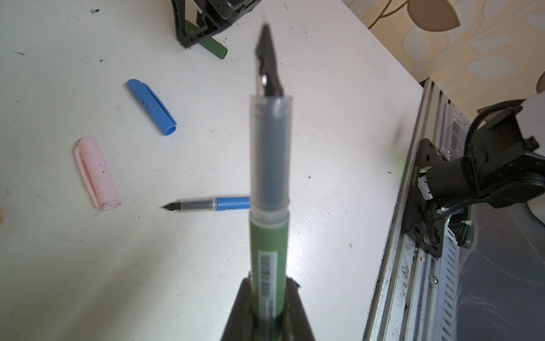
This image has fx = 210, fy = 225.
**What's the depth to pixel (163, 260)? Roughly is fine. Use a full sentence.**
From the viewpoint of this photo, pixel (163, 260) is 7in away.

**Guess how far pixel (184, 321) is from the lens. Roughly is fine. Use a full sentence.**
The camera is separated from pixel (184, 321) by 6in.

**How much farther than pixel (86, 221) is pixel (481, 289) from the camera? Roughly is fine. Use a full sentence.**
Relative to the camera, pixel (481, 289) is deeper than pixel (86, 221) by 7in.

**Compute the depth of pixel (431, 214) in camera coordinates. Roughly is fine. Use a full sentence.**
From the look of it, pixel (431, 214) is 13in from the camera.

**Tell me how far into the scene pixel (501, 195) sits, measured from the camera. Roughly is fine. Use a full sentence.**
Pixel (501, 195) lies at roughly 10in from the camera.

**From the camera, how far is pixel (342, 124)? Roughly is fine. Use a full sentence.**
The depth of pixel (342, 124) is 13in.

